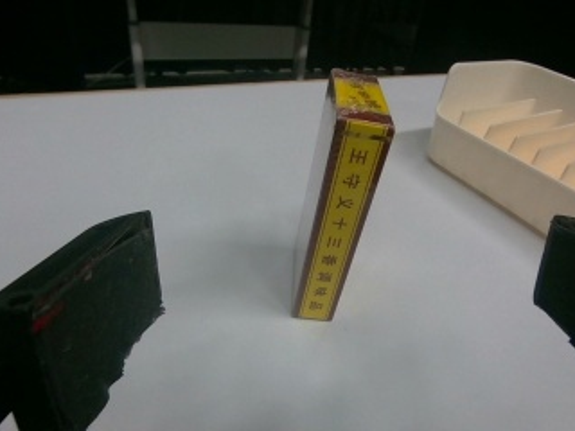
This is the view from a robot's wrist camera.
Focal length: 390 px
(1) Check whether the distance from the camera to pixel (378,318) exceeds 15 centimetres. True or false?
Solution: True.
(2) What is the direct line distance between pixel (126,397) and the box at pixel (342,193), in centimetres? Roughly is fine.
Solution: 13 centimetres.
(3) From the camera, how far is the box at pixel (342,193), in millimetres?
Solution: 168 millimetres.
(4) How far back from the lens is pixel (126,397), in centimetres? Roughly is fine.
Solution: 18 centimetres.
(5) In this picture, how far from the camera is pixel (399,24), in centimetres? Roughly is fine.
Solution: 228 centimetres.
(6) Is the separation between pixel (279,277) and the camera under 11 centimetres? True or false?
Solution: False.
